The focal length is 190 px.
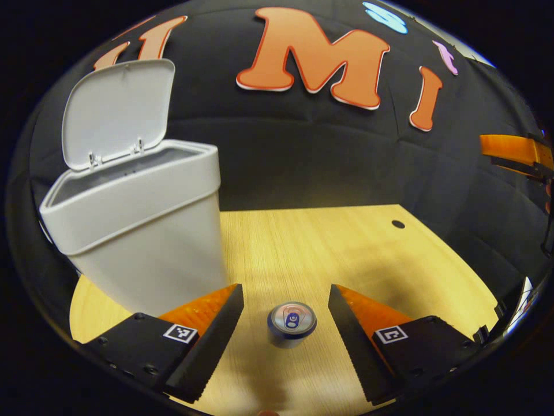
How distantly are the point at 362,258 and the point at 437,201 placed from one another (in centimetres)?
74.8

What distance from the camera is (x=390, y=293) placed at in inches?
11.80

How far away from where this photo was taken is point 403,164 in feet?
1.753

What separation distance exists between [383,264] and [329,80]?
0.512 m

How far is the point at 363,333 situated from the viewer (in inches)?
2.66

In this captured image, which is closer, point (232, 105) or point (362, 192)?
point (232, 105)

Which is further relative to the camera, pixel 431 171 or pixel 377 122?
pixel 431 171

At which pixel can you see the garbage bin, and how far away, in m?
(145,231), 0.144 m

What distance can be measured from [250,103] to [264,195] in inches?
11.25

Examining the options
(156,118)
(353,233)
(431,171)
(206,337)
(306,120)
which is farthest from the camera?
(431,171)

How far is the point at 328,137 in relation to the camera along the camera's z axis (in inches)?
16.92

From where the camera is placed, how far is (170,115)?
31.2cm

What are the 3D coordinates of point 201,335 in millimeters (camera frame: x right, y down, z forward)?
(-40, 73, 66)

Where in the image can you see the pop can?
(292, 323)

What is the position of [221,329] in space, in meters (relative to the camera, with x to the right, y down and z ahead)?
(-0.035, 0.082, 0.085)

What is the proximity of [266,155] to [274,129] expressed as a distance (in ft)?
0.250

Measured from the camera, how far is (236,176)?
0.469 metres

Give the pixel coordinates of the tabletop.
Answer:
(319, 248)

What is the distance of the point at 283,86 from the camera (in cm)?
31.5

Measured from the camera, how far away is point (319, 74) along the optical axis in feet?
0.978
